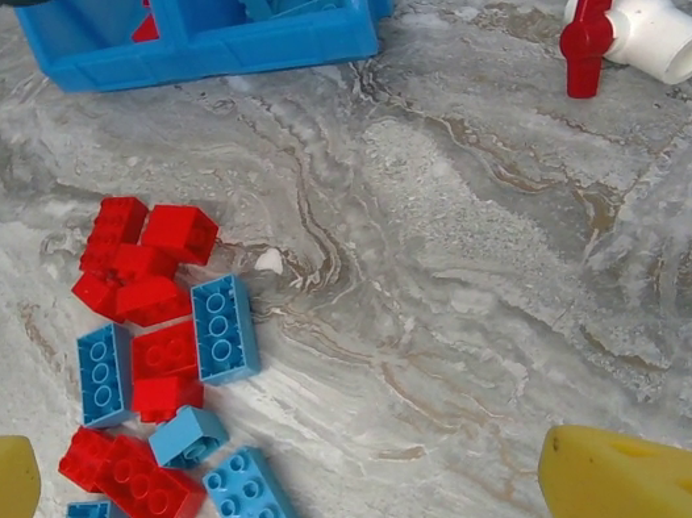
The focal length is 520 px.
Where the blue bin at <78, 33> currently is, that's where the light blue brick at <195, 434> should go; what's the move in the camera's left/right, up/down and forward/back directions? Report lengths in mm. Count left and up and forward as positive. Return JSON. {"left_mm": 143, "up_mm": 310, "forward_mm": 192}
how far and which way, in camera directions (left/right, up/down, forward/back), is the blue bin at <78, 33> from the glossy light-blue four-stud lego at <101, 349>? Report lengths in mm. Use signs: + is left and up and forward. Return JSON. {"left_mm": 67, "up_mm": 274, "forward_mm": 124}
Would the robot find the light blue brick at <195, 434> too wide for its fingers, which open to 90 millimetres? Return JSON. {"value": false}
